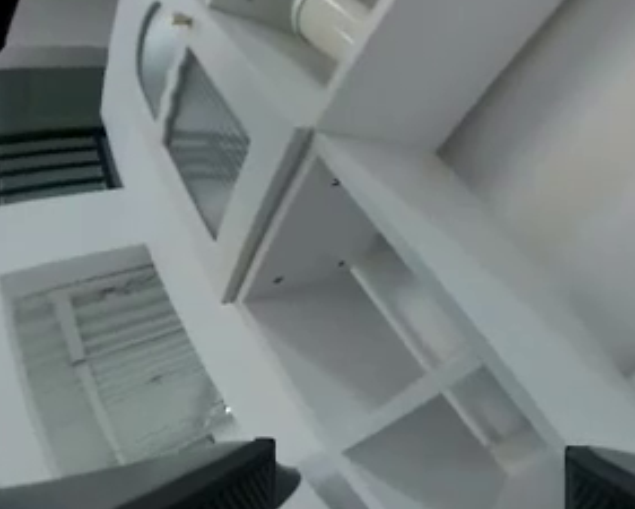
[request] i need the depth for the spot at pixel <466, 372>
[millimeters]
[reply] around 241 millimeters
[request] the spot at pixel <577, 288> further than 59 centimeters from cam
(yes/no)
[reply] no
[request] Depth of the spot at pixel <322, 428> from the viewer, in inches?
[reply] around 15.9 inches
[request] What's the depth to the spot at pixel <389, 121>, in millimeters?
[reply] around 362 millimeters
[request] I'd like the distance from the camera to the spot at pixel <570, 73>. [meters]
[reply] around 0.328 meters
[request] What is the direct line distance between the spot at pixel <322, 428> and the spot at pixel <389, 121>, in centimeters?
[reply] around 37.9 centimeters
